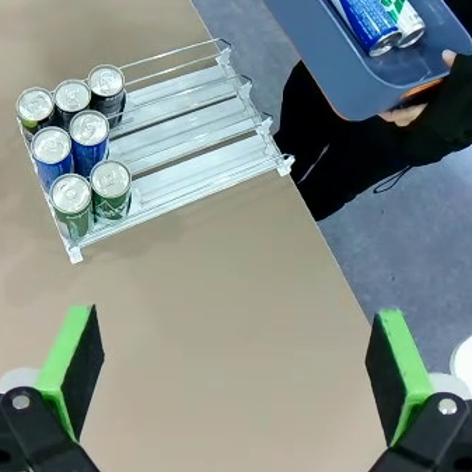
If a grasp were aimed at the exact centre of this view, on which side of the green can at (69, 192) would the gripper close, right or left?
Right.
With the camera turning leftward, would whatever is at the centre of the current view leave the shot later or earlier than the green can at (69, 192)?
Earlier.
